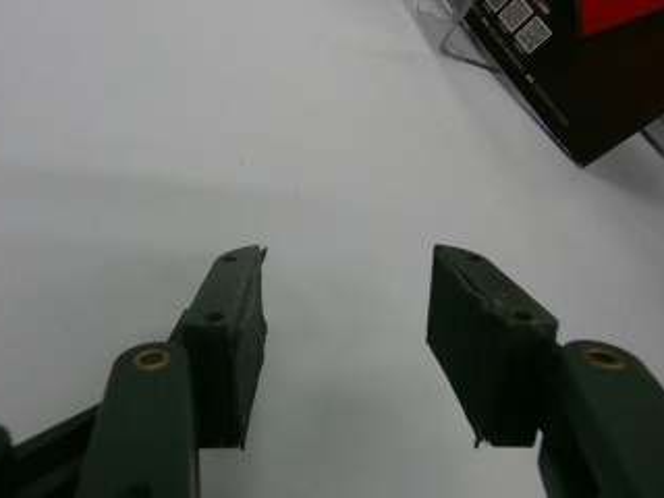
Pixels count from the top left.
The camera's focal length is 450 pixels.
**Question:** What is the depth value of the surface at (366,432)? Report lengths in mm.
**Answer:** about 121 millimeters

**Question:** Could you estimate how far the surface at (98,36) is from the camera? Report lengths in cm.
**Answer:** about 15.6 centimeters

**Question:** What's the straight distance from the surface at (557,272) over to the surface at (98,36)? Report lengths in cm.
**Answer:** about 20.9 centimeters

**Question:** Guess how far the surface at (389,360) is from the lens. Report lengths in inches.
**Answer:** about 5.4 inches

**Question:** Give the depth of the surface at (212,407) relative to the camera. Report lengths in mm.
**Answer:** about 72 millimeters

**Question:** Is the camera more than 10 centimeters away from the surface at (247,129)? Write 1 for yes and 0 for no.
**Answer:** 1

